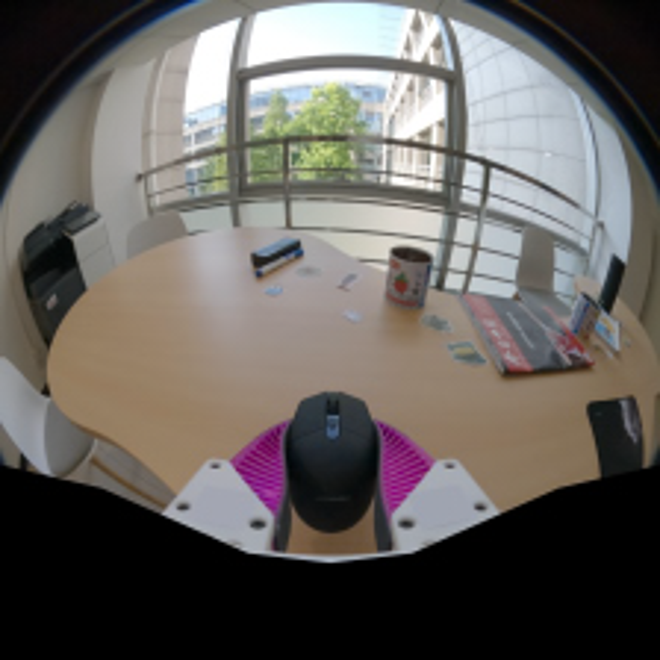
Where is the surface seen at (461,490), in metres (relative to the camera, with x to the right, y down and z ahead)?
(0.050, 0.062, 0.075)

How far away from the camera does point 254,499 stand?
0.075m

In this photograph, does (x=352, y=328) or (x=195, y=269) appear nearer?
(x=352, y=328)

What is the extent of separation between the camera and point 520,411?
24.1cm

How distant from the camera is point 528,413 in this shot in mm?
234

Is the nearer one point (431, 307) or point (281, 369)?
point (281, 369)

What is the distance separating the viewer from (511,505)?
150 millimetres

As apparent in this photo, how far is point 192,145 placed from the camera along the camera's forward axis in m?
1.403

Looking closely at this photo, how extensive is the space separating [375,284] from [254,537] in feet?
1.516

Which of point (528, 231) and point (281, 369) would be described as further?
point (528, 231)

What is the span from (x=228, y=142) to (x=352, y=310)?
1.759 meters

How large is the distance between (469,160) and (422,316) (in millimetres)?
1491

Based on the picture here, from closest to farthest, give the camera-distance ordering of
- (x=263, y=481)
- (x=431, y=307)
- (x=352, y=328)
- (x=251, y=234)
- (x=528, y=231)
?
(x=263, y=481)
(x=352, y=328)
(x=431, y=307)
(x=251, y=234)
(x=528, y=231)

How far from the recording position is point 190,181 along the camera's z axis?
5.151 ft

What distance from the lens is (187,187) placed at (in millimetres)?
1600

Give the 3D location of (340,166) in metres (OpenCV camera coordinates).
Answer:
(0.063, -1.043, 1.418)

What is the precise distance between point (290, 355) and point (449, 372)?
204 mm

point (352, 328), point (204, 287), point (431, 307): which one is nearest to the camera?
point (352, 328)

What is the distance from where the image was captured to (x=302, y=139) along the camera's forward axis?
50.15 inches

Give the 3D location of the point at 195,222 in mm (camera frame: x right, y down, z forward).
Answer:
(-1108, -878, 1782)

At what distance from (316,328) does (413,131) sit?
162.5 centimetres

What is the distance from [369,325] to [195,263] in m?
0.482

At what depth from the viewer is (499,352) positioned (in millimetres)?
317
